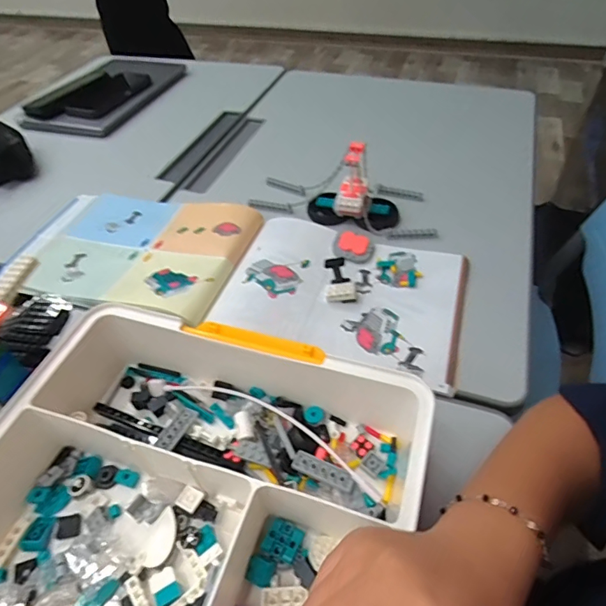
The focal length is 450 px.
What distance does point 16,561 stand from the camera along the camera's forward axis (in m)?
0.33

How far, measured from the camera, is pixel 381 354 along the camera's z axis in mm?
446

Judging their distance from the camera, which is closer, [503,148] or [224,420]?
[224,420]

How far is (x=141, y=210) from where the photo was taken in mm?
626

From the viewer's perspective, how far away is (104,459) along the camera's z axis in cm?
37.4

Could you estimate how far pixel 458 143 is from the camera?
0.92 meters

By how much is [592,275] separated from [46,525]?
0.89m

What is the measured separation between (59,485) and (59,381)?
0.273 ft

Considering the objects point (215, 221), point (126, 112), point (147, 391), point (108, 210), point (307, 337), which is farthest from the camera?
point (126, 112)

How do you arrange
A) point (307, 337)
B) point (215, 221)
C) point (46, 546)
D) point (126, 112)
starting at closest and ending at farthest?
point (46, 546), point (307, 337), point (215, 221), point (126, 112)

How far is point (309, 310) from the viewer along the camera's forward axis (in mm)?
481

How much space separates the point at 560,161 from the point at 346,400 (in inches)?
85.59

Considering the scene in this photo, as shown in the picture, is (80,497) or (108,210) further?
(108,210)

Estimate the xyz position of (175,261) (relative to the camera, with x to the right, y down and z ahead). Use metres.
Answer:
(-0.150, -0.049, 0.528)

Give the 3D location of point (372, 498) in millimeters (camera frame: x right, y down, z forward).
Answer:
(52, 147, 338)

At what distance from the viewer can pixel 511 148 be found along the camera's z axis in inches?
33.41

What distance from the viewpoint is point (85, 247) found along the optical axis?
0.58 meters

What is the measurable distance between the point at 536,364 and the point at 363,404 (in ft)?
2.19

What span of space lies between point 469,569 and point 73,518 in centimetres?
29.3

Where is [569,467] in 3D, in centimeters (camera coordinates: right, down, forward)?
(17.9, 11.1, 30.1)

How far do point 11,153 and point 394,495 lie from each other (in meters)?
0.74

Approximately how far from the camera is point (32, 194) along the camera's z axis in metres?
0.72

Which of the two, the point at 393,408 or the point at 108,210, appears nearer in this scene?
the point at 393,408
